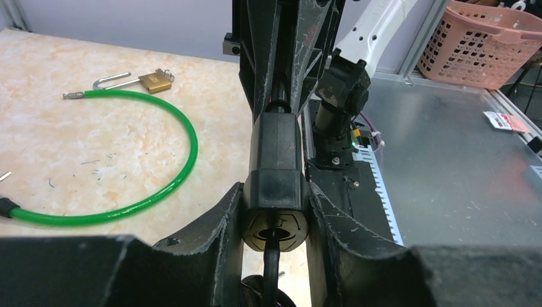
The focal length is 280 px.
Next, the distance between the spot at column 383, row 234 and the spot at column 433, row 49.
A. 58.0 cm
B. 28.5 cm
A
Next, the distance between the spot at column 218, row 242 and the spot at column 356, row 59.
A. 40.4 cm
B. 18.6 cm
A
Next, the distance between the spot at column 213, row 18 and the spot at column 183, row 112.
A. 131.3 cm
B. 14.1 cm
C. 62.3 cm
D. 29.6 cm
D
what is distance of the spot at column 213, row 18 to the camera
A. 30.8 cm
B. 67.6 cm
B
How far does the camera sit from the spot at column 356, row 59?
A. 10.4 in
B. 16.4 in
B
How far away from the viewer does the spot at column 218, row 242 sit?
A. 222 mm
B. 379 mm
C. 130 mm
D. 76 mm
D
